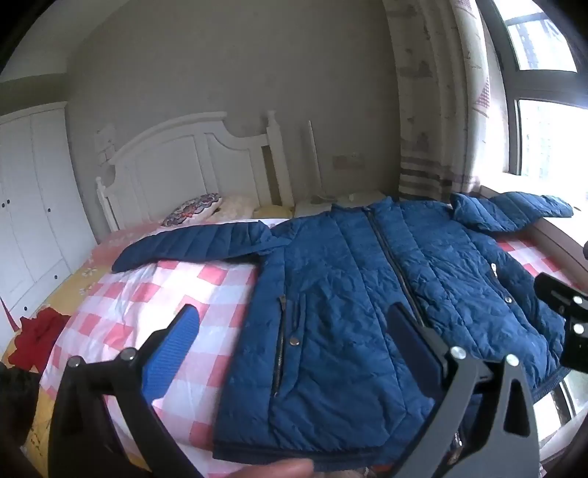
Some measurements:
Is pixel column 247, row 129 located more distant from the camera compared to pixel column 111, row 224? No.
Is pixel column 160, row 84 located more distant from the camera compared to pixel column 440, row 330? Yes.
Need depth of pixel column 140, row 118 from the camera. Approximately 109.1 centimeters.
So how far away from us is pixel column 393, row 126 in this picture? Approximately 109.9 centimeters.
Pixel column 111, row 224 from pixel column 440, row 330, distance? Approximately 209.0 centimeters.
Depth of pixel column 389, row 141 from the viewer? Approximately 114.9 centimeters.
